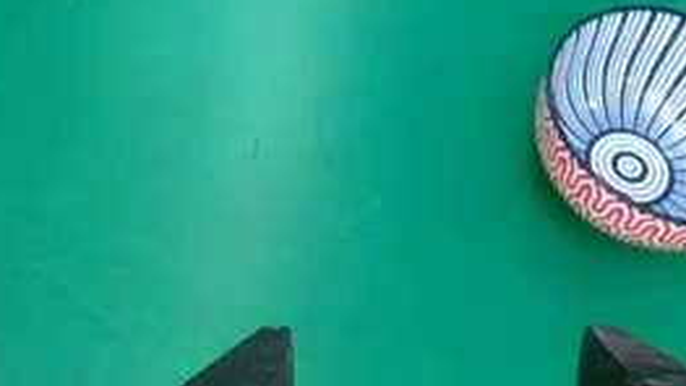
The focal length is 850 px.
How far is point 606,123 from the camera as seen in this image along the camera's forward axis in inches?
16.39

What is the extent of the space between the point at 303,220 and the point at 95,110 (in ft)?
0.364

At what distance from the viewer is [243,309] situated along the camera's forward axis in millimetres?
355

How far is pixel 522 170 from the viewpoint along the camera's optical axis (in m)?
0.410

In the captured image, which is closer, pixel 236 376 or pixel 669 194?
pixel 236 376

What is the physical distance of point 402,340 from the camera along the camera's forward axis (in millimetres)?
356

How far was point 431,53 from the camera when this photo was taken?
0.441 m

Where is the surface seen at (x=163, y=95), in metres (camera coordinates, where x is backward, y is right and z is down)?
(-0.409, -0.085, -0.046)

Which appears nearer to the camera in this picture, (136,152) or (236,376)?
(236,376)

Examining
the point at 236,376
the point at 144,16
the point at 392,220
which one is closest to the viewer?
the point at 236,376

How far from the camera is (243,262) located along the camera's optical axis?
36.6 centimetres

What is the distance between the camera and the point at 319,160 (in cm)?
39.9

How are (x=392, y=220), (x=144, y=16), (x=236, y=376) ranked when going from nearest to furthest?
(x=236, y=376) < (x=392, y=220) < (x=144, y=16)

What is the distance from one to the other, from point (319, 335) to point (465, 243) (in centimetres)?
8.1

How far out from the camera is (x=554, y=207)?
40.1cm

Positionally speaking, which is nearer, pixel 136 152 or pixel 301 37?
pixel 136 152

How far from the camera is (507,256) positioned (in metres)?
0.383

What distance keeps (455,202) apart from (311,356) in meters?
0.102

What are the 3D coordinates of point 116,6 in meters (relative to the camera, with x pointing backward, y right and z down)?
(-0.433, -0.113, -0.093)

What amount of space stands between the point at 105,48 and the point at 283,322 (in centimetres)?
16.6

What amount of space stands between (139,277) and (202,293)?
0.027 metres

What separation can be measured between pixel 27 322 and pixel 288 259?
0.109 metres

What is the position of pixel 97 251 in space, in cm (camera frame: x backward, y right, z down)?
(-36.1, -10.3, 2.5)
